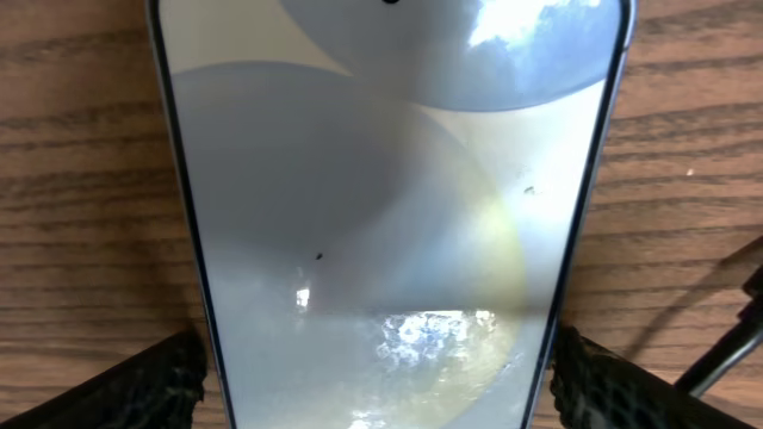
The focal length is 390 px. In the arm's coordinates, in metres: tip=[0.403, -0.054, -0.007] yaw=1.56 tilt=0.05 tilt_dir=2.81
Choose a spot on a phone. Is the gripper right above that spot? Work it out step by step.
Phone: pixel (388, 123)
Going straight down, the gripper lands at: (378, 352)
Error right in the picture ≈ 0.001 m
Error up in the picture ≈ 0.056 m
Picture right, in the arm's axes = (cos(yaw), sin(yaw)) = (cos(1.56), sin(1.56)) = (0.011, 1.000)
Picture up, in the arm's axes = (-sin(yaw), cos(yaw)) = (-1.000, 0.011)
Move = error right × picture right + error up × picture up = 0.001 × (0.011, 1.000) + 0.056 × (-1.000, 0.011) = (-0.056, 0.002) m
Target = tip + move = (0.403, -0.054) + (-0.056, 0.002) = (0.347, -0.052) m
Distance to move = √((-0.056)² + 0.002²) = 0.056 m
Lined up (within 0.02 m)? 0.056 ≥ 0.02, so no
